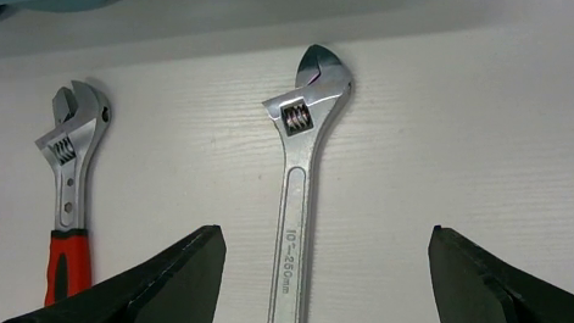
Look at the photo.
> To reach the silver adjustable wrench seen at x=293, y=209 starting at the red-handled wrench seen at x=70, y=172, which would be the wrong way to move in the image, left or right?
left
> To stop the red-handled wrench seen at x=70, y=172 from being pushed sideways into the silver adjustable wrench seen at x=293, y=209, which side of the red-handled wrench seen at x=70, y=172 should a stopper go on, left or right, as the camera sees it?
right
